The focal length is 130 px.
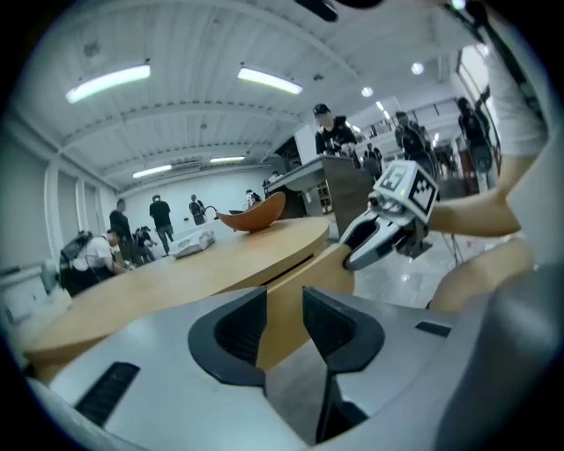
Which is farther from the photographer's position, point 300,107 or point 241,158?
point 241,158

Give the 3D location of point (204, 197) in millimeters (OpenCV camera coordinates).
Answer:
(-2834, -915, 4196)

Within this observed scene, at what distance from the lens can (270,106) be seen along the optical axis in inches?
96.00

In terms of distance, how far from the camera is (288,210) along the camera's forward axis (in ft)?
4.915

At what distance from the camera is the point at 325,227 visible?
0.239m

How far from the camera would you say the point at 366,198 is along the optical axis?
3.624 feet

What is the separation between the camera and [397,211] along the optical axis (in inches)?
6.28

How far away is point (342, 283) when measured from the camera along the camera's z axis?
19.3cm

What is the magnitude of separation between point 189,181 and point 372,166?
5578mm

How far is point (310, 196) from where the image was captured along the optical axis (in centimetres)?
124.5

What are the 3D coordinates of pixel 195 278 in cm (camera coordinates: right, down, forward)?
(-12.5, 7.7, 15.7)

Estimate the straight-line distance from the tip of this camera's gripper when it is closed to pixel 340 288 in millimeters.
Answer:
124

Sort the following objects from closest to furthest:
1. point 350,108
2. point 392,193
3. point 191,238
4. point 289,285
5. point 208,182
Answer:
point 289,285 < point 392,193 < point 191,238 < point 350,108 < point 208,182

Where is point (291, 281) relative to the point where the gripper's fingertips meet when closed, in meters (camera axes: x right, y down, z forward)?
(-0.001, 0.010, 0.029)

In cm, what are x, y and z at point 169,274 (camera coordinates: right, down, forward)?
(-22.2, 9.8, 20.0)

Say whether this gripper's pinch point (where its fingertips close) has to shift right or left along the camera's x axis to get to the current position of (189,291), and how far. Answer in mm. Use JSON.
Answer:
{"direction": "left", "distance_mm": 118}

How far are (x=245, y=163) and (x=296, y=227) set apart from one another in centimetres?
528.6

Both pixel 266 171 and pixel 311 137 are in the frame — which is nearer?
pixel 311 137

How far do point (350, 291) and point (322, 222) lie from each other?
0.150 metres

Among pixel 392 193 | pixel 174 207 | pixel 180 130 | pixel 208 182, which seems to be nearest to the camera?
pixel 392 193

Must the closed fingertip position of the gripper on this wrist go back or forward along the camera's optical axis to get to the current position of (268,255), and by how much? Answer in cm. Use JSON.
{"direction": "forward", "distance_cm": 6.9}

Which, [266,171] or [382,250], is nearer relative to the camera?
[382,250]

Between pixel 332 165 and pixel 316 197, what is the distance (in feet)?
2.978

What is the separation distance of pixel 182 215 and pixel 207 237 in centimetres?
469.1

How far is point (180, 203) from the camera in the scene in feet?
12.390

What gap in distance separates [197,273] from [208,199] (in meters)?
4.916

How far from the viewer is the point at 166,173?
327.8 cm
